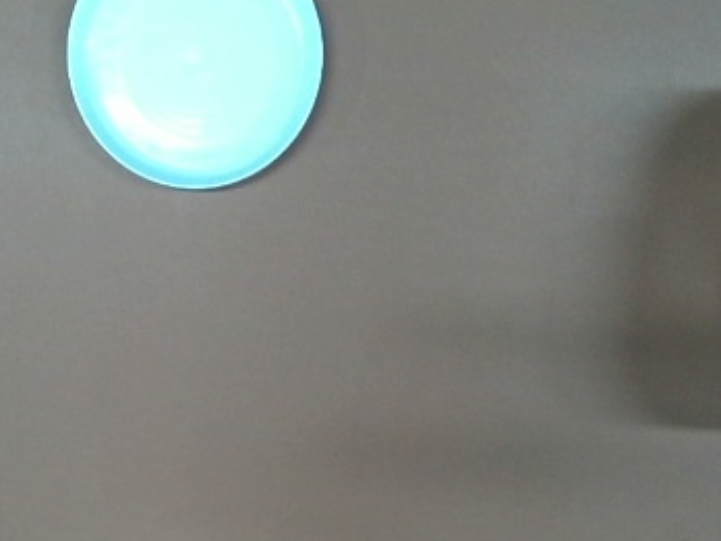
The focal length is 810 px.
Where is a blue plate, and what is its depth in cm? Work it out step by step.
Position in the image: (195, 30)
Edge pixels: (69, 53), (322, 53)
Size in the image = 322 − 69 = 253 px
True size ≈ 18.4 cm
Depth = focal length × true size / size in the image = 810 × 18.4 / 253 = 58.9 cm
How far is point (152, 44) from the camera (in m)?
0.588
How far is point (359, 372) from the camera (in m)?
0.641
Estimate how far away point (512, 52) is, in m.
0.587
